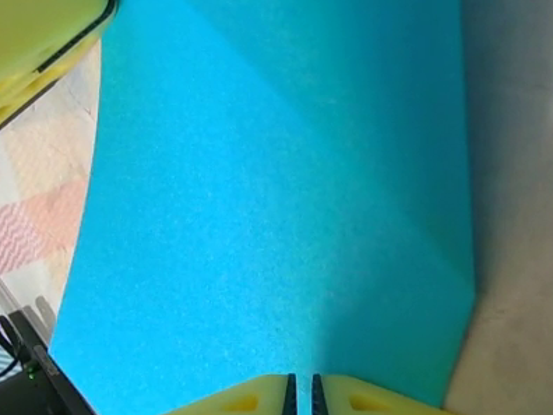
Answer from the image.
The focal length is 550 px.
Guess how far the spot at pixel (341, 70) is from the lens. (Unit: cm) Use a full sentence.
Seen from the camera, the spot at pixel (341, 70) lies at a depth of 6.8 cm.
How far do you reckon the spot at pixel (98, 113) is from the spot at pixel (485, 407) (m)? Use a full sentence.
As the crow flies, the spot at pixel (98, 113) to the spot at pixel (485, 407) is 0.110 m.
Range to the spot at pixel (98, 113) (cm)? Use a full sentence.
The estimated depth of the spot at pixel (98, 113) from the camera is 13.7 cm.
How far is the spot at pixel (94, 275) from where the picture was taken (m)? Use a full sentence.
From where the picture was taken, the spot at pixel (94, 275) is about 0.179 m away.
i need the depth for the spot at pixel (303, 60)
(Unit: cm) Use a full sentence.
The distance between the lens and the spot at pixel (303, 60) is 7.3 cm.
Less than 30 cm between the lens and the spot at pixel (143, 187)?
yes
